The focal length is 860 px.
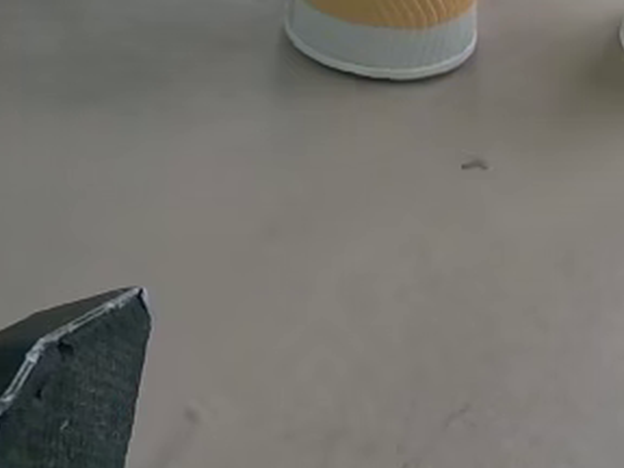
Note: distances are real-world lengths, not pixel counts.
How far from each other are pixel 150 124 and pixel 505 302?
0.135m

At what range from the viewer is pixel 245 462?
210 millimetres

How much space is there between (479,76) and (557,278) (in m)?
0.097

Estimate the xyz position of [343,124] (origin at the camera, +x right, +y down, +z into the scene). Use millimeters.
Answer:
(11, -38, 295)

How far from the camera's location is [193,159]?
11.19 inches

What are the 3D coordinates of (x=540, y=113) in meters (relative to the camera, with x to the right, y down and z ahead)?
(0.082, -0.043, 0.298)

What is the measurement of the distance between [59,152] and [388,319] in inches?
4.92

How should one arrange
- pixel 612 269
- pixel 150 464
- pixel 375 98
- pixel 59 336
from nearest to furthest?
pixel 59 336, pixel 150 464, pixel 612 269, pixel 375 98

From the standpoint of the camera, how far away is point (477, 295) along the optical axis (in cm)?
24.4

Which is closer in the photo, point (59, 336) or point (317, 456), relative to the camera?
point (59, 336)

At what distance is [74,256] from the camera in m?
0.256

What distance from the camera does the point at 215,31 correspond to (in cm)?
33.1

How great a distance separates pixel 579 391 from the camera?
221mm

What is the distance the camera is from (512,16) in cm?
33.7

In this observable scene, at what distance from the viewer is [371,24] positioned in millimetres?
302

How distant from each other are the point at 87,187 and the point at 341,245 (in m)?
0.084

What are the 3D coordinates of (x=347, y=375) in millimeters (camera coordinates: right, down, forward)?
(10, 38, 226)

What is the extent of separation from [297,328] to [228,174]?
0.216ft

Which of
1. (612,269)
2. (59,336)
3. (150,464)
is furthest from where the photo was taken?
(612,269)

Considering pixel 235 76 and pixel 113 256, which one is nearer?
pixel 113 256

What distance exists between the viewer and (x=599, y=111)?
29.9cm

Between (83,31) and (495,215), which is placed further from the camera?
(83,31)

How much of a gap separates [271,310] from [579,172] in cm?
11.5
